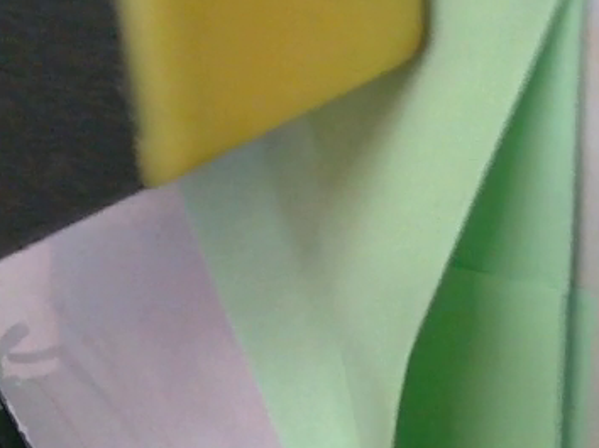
<question>How far does the camera sit from the spot at (456, 36)?</question>
<answer>approximately 3 inches</answer>
<question>If you stretched a string from the spot at (176, 420) straight to the spot at (329, 411), how long would it be?</question>
<answer>approximately 3 inches</answer>
<question>Range to the spot at (486, 239)?</question>
<answer>approximately 3 inches</answer>
<question>Can you tell how far the spot at (176, 420) is from the camera?</question>
<answer>approximately 7 inches</answer>
<question>What depth does the camera see the spot at (498, 315) at?</question>
<answer>approximately 3 inches</answer>
